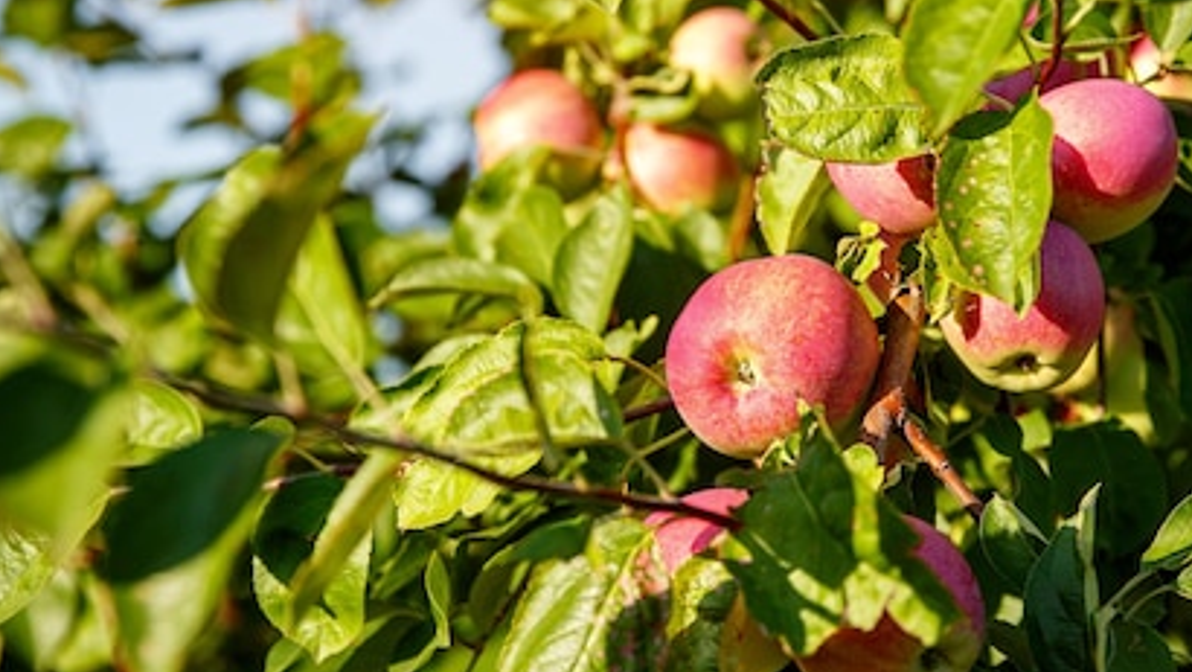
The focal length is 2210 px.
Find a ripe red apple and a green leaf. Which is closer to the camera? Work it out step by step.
Ripe red apple: pixel (768, 353), depth ≈ 72.6 cm
Green leaf: pixel (580, 670), depth ≈ 65.6 cm
Comparison: 65.6 < 72.6
Closer: green leaf
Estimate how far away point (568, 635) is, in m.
0.660
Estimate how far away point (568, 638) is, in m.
0.660
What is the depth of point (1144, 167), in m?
0.753
